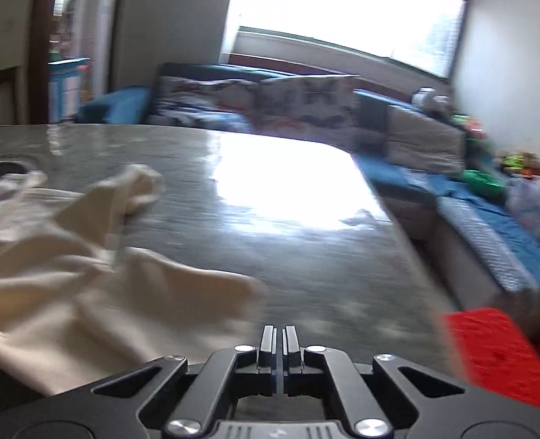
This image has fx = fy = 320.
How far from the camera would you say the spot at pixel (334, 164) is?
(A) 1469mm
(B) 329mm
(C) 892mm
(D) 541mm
D
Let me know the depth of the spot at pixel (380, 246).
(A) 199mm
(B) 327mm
B
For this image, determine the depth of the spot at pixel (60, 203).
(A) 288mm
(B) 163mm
A
